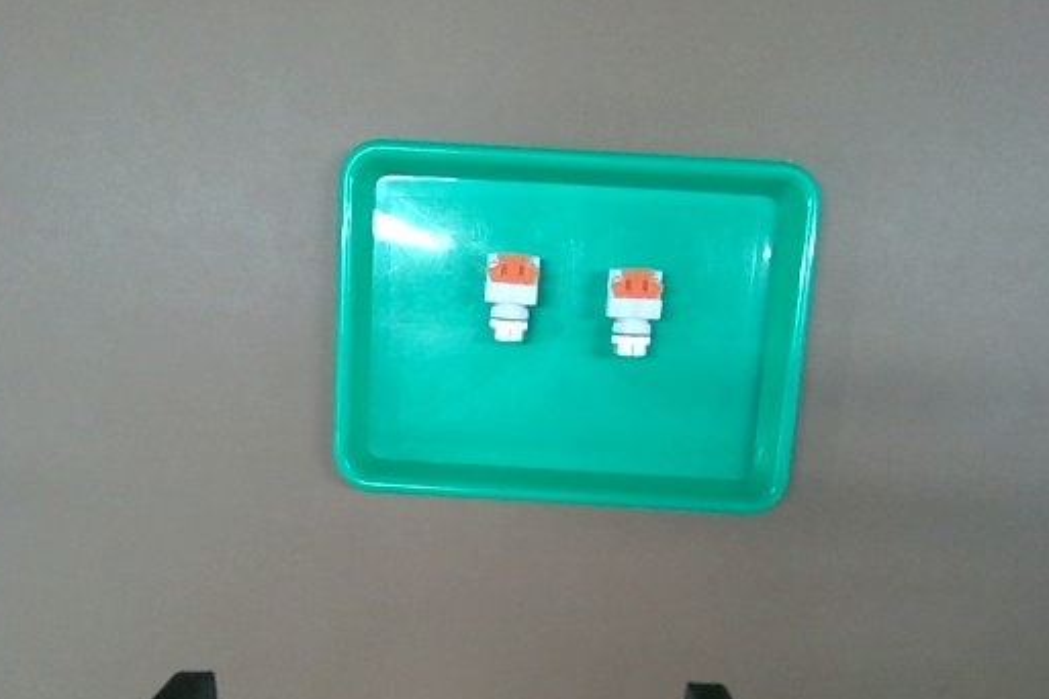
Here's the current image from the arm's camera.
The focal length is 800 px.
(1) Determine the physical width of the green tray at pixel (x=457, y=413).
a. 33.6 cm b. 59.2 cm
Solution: a. 33.6 cm
